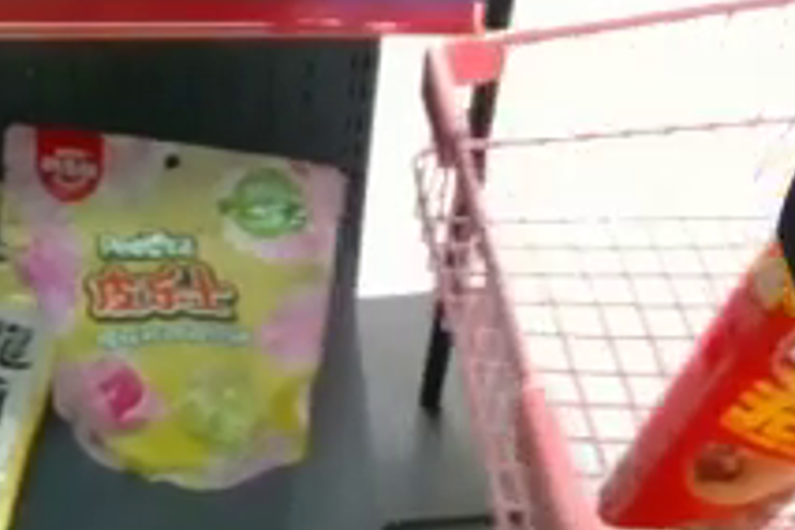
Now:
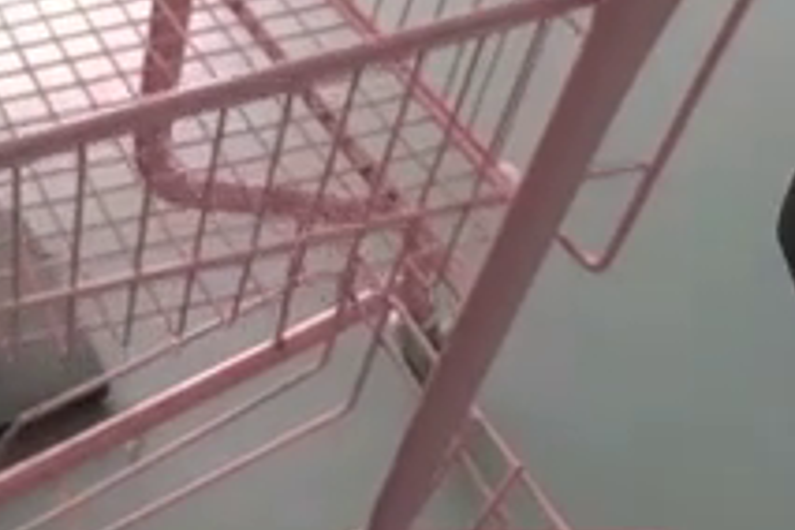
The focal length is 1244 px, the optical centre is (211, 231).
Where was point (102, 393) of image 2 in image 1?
hidden
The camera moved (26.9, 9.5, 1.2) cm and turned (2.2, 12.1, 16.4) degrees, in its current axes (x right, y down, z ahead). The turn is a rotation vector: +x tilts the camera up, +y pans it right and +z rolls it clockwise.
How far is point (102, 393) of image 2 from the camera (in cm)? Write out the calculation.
In image 1: hidden, so can't triangulate
Depth: about 125.4 cm
